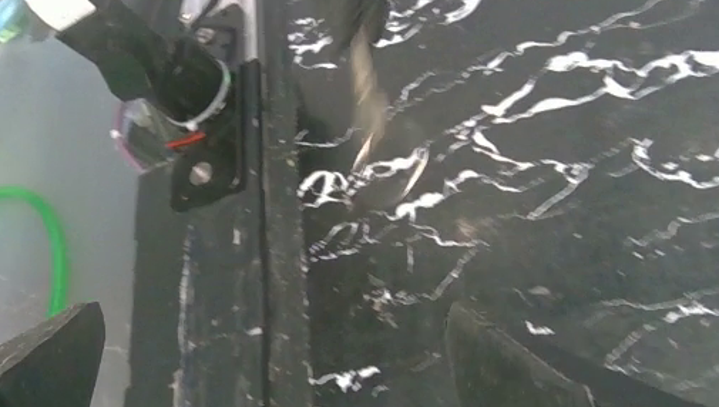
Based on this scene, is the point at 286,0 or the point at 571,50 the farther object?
the point at 286,0

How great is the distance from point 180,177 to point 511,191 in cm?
27.0

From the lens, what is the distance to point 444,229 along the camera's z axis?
36.6 cm

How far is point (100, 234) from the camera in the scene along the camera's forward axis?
0.517 m

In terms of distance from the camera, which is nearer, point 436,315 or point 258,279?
point 436,315

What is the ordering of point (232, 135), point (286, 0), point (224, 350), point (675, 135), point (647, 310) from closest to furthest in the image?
1. point (647, 310)
2. point (675, 135)
3. point (224, 350)
4. point (232, 135)
5. point (286, 0)

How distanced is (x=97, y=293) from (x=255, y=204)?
0.536 feet

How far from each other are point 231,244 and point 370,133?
12.8cm

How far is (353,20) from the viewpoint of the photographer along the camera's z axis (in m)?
0.182

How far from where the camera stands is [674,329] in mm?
292

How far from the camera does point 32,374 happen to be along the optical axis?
0.099 m

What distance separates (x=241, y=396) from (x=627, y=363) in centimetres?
22.2

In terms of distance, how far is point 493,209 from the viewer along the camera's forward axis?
35.8 cm

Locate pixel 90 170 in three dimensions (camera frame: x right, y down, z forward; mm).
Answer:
(-258, -32, 567)

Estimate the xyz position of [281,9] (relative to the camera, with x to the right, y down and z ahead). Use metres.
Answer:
(-0.068, -0.165, 0.529)

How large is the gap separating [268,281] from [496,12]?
0.756 feet

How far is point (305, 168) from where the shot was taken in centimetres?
43.7

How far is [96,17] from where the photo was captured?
0.378 m

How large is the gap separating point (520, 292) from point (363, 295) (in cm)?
9.1

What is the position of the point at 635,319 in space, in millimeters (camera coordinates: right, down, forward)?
(127, 54, 301)

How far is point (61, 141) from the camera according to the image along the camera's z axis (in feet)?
2.013

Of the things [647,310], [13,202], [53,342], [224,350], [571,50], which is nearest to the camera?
[53,342]

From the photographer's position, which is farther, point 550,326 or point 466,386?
point 550,326
